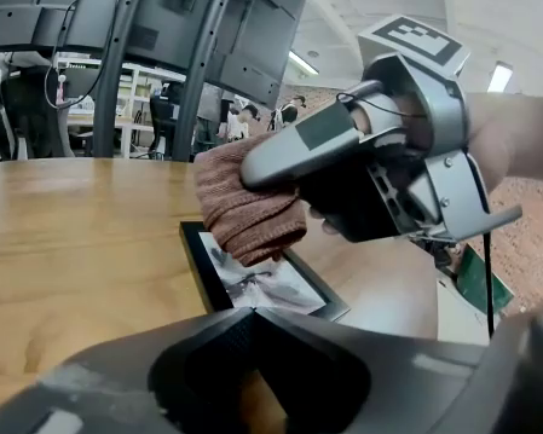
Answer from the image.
Need to know the nearer one: pixel <218, 57> or pixel <240, 302>.
pixel <240, 302>
What's the camera depth reading for pixel <263, 75>? A rough figure will do.
602 mm
Depth estimate for pixel <108, 76>, please. A rough figure will do.
227 mm
From where this photo was taken, how far away is pixel <294, 56>? A rough figure will do.
2585 mm
camera to pixel <310, 169> distance pls
A rough figure will do.
108 mm
i need the depth for pixel <379, 148>
A rough figure will do.
105 mm
Give an estimate of the distance between pixel <263, 75> and pixel <379, 148>. A rough figure will do.
712 mm
